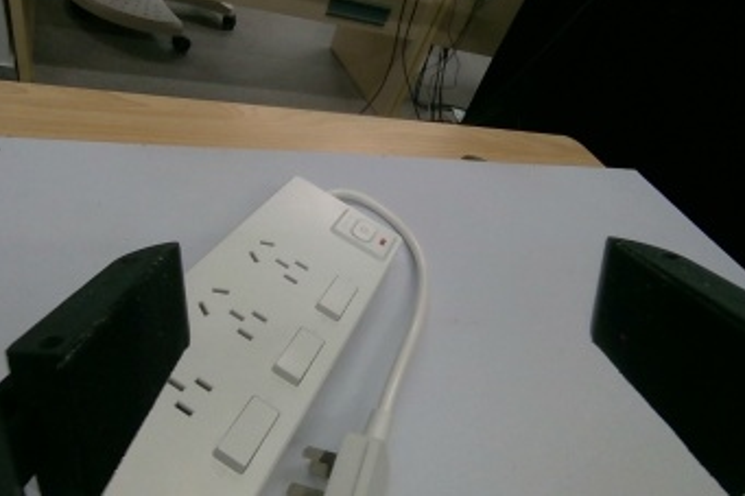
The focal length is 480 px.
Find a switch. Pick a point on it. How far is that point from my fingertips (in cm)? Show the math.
Where the fingertips would meet: pixel (381, 265), depth: about 11.4 cm
Switch: pixel (252, 424), depth: about 19.1 cm
Ahead = object depth - fingertip depth = 19.1 - 11.4 = 7.7 cm
Right of the fingertips: about -4.5 cm
Down from the fingertips: about 6.9 cm
Straight-line distance = sqrt(ahead^2 + right^2 + down^2) = sqrt(7.7^2 + (-4.5)^2 + 6.9^2) = 11.3 cm
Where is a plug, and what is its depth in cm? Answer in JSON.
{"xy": [355, 468], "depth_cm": 18.4}
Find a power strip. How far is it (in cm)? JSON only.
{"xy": [280, 285], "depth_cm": 24.9}
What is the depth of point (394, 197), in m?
0.383
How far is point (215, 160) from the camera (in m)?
0.341
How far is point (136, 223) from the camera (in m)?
0.276
